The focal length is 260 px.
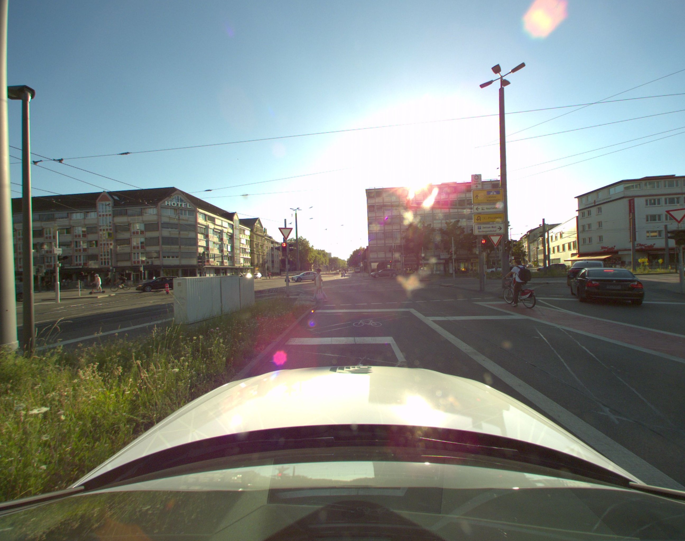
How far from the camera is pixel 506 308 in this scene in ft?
30.6

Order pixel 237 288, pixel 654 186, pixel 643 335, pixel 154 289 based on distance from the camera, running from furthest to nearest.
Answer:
pixel 654 186 → pixel 154 289 → pixel 237 288 → pixel 643 335

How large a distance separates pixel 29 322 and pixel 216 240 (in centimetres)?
6123

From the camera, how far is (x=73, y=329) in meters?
7.53

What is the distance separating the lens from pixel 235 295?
7707 millimetres

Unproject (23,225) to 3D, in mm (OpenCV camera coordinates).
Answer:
(-70064, -9221, 55426)

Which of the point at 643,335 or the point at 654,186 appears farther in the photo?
the point at 654,186

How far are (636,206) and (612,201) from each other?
14.1ft

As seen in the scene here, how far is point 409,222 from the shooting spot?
57348 mm

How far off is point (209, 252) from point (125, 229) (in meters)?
16.1

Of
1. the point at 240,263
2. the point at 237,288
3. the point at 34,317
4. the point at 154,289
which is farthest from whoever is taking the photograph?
the point at 240,263

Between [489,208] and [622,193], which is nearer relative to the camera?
[489,208]

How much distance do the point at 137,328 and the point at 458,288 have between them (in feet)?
55.4

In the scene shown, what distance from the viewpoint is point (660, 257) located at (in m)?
45.8

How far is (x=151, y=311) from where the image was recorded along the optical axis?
1082 cm

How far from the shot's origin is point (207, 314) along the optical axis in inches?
260

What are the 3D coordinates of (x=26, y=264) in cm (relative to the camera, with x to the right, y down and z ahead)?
(-6962, -103, 5561)

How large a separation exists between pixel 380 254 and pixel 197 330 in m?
54.0

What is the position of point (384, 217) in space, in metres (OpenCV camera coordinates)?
(8.42, -11.46, 57.84)

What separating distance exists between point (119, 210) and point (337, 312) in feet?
216

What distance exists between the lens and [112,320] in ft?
28.4

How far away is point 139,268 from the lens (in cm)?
4350
